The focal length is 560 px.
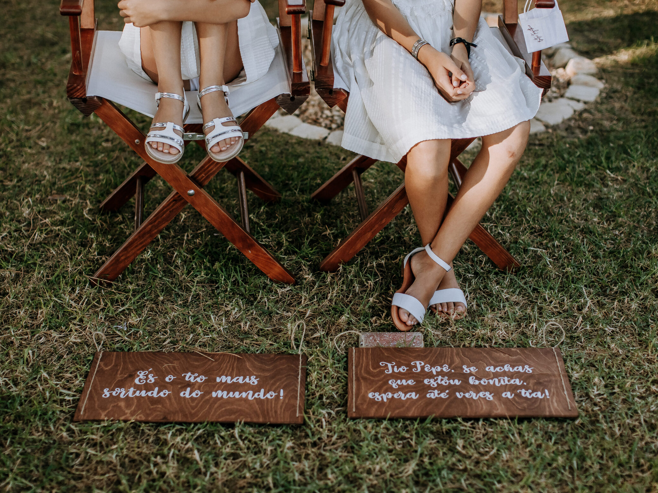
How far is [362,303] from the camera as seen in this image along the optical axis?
2.22 m

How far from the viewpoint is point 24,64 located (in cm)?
371

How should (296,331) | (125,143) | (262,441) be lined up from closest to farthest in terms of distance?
(262,441) → (296,331) → (125,143)

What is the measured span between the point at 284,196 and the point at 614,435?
1.70 meters

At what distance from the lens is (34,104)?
336 centimetres

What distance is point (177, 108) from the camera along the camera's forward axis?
198 centimetres

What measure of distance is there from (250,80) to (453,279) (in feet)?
3.60

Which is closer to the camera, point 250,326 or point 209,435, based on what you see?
point 209,435

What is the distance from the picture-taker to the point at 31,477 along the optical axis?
5.38 ft

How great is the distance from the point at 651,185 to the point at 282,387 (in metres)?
2.12

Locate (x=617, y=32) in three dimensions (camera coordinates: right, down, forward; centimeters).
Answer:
(218, -162, 420)

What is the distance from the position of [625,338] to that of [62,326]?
210 centimetres

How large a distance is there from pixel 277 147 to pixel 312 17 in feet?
3.87

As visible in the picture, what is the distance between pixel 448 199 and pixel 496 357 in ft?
2.03

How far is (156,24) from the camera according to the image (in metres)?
1.97

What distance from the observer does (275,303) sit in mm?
2209

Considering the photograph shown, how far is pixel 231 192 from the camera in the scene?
2.76 metres

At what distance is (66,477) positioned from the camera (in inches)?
64.7

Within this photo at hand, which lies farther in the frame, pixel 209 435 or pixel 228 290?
pixel 228 290

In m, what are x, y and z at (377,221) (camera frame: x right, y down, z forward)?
(0.19, -0.10, 2.20)

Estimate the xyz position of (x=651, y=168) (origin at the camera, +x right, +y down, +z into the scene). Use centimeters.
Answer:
(166, -40, 288)

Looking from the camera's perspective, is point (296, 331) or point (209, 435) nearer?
point (209, 435)

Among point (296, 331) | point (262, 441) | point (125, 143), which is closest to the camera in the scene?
point (262, 441)
